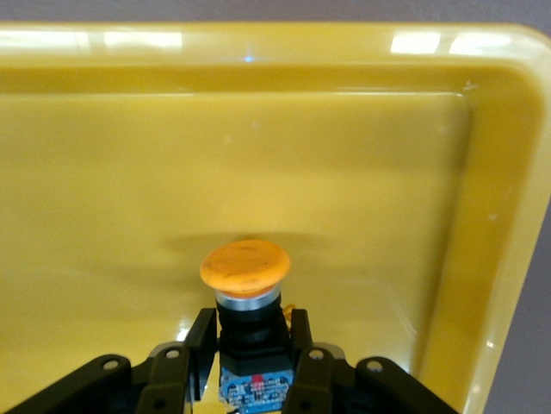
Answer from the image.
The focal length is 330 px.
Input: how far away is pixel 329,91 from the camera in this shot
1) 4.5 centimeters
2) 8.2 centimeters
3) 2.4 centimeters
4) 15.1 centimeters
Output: 4
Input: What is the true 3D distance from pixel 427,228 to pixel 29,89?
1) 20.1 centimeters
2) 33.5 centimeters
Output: 1
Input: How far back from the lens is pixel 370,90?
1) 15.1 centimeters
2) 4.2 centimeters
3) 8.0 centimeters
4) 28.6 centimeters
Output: 1
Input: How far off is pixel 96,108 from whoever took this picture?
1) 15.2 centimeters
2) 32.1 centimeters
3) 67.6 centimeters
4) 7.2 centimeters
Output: 1
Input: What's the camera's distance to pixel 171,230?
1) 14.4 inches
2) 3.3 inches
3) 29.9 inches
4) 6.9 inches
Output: 4
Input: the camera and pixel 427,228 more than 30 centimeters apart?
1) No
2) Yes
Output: 1
